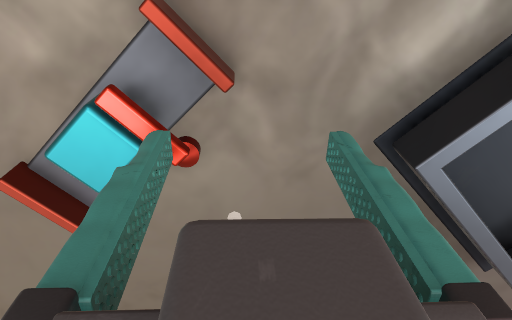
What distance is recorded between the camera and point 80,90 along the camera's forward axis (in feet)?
0.763

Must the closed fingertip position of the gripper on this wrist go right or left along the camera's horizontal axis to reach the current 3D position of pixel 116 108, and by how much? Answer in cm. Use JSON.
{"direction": "left", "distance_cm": 6.5}

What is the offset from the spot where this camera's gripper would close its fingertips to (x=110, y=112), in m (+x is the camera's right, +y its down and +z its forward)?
(-0.069, -0.016, -0.010)

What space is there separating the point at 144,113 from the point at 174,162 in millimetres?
30

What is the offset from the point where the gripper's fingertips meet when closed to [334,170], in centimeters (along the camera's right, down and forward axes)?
(4.1, 1.3, -1.1)

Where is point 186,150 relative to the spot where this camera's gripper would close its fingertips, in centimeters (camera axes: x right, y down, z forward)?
(-3.4, 0.2, 0.4)

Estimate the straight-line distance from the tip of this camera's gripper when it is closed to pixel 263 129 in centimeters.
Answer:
8.8

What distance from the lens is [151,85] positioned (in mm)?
230

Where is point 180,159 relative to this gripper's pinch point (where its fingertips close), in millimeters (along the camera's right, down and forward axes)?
(-38, 7, 5)

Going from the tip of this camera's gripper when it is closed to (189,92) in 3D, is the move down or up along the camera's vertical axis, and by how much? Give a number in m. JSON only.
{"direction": "up", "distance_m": 0.041}

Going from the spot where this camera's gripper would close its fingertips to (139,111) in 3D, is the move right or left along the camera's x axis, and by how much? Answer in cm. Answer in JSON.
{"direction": "left", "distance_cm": 5.5}

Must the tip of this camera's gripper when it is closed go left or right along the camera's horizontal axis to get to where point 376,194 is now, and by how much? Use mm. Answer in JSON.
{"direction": "right", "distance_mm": 46}

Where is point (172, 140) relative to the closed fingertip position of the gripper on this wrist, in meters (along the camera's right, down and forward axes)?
(-0.041, -0.003, 0.000)

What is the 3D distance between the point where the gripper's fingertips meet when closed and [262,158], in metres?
0.098

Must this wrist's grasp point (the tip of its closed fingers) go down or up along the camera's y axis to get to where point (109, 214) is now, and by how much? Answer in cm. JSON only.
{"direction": "down", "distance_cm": 2.5}

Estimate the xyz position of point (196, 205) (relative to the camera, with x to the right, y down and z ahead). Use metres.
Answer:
(-0.053, 0.040, 0.286)

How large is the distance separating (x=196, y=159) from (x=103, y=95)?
2.24 inches

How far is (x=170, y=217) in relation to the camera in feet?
0.953

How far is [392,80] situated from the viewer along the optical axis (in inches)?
9.46
